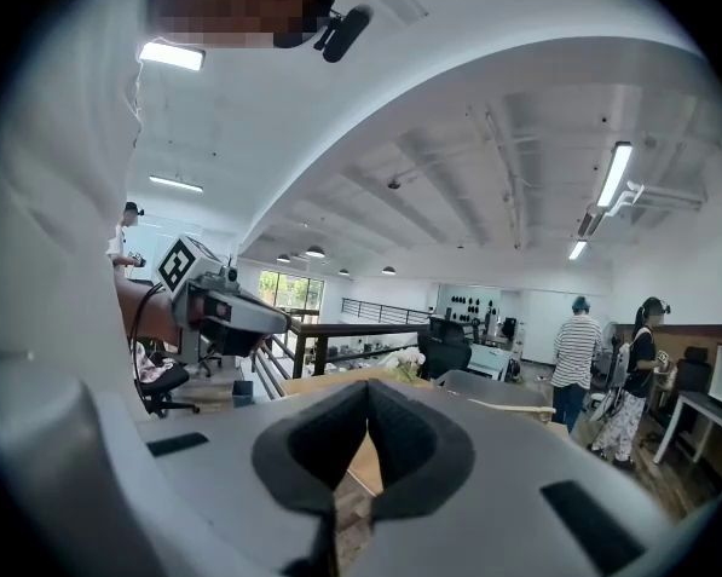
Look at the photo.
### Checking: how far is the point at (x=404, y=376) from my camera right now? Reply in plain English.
The point at (x=404, y=376) sits about 0.71 meters away.

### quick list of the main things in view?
gripper, marker cube, people, office chairs, desks, railing, flowers, ceiling lights

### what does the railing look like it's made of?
It looks like black-painted metal.

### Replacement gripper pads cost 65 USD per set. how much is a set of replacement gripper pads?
A set costs 65 USD.

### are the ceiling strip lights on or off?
The strip lights are on.

